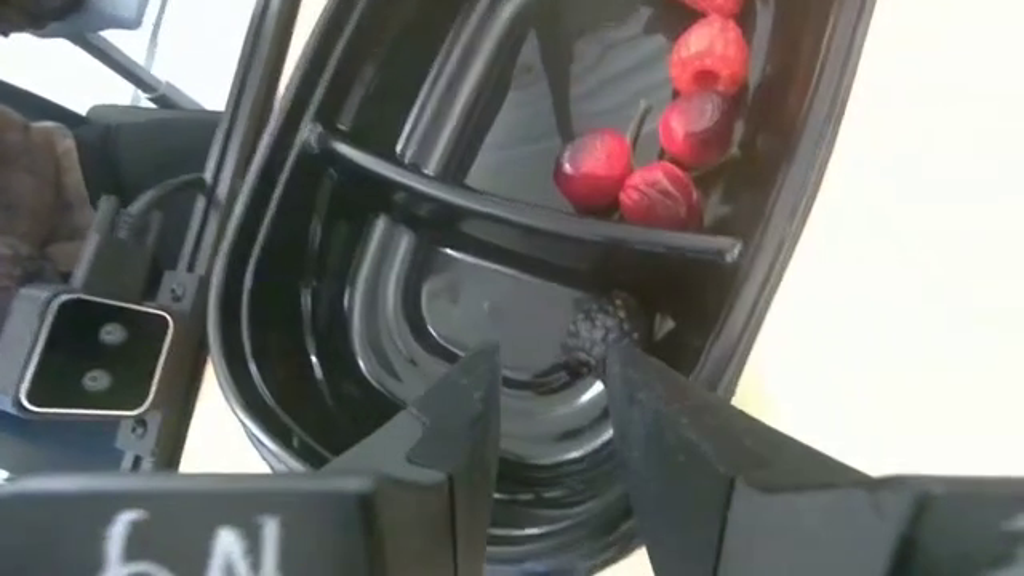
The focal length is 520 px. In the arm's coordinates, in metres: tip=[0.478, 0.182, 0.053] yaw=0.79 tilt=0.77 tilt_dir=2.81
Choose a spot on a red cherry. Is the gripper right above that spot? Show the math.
Red cherry: pixel (695, 127)
Where the gripper would land: (618, 403)
Offset right in the picture ~ 0.031 m
Offset up in the picture ~ 0.079 m
Picture right, in the arm's axes = (cos(yaw), sin(yaw)) = (cos(0.79), sin(0.79)) = (0.704, 0.710)
Picture up, in the arm's axes = (-sin(yaw), cos(yaw)) = (-0.710, 0.704)
Move = offset right * picture right + offset up * picture up = 0.031 * (0.704, 0.710) + 0.079 * (-0.710, 0.704) = (-0.034, 0.078) m
Target = tip + move = (0.478, 0.182) + (-0.034, 0.078) = (0.444, 0.260) m
Length of the move = sqrt((-0.034)**2 + 0.078**2) = 0.085 m
Lined up (within 0.02 m)? 0.085 >= 0.02, so no
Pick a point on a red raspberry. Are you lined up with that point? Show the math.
Red raspberry: pixel (709, 61)
Where the gripper would land: (618, 403)
Offset right in the picture ~ 0.038 m
Offset up in the picture ~ 0.100 m
Picture right, in the arm's axes = (cos(yaw), sin(yaw)) = (cos(0.79), sin(0.79)) = (0.704, 0.710)
Picture up, in the arm's axes = (-sin(yaw), cos(yaw)) = (-0.710, 0.704)
Move = offset right * picture right + offset up * picture up = 0.038 * (0.704, 0.710) + 0.100 * (-0.710, 0.704) = (-0.044, 0.097) m
Target = tip + move = (0.478, 0.182) + (-0.044, 0.097) = (0.434, 0.279) m
Length of the move = sqrt((-0.044)**2 + 0.097**2) = 0.107 m
Lined up (within 0.02 m)? 0.107 >= 0.02, so no
